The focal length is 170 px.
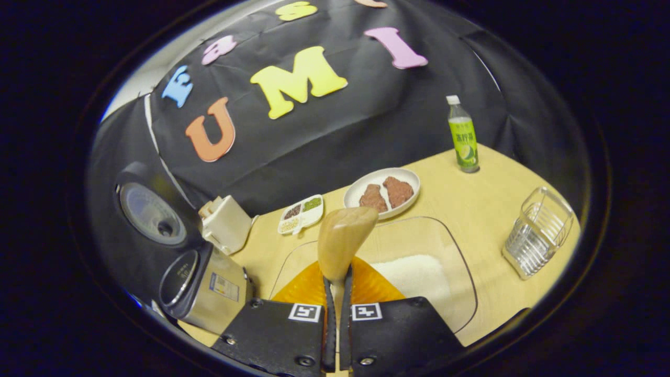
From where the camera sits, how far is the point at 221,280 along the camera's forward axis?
0.200 metres

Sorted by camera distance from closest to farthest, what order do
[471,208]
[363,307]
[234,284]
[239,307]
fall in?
[363,307] → [239,307] → [234,284] → [471,208]

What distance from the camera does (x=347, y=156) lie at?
0.685 m

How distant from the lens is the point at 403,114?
0.576m

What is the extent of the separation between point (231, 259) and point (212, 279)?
0.295ft

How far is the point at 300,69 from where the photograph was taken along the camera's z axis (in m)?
0.514

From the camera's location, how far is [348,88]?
0.548m

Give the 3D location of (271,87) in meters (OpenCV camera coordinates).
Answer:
(-0.267, -0.506, 0.548)

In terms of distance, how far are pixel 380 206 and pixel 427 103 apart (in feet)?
1.817

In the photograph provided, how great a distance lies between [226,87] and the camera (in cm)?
51.4

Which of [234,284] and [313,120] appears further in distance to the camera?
[313,120]

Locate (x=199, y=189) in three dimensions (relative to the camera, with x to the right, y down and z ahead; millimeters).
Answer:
(-733, -18, 698)

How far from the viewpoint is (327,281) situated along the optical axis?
9.7cm

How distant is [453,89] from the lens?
45.8 cm

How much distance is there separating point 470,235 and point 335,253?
0.867 ft

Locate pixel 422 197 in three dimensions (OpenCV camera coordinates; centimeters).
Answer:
(21.1, 1.2, 36.9)

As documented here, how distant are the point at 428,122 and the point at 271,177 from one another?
0.740 m

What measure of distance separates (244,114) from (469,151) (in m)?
0.825

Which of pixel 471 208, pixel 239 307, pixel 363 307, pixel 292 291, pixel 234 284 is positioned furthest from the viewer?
pixel 471 208

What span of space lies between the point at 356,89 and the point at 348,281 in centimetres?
70.0

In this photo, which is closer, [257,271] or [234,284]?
[234,284]

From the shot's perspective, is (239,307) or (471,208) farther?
(471,208)

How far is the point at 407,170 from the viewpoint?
0.436 m
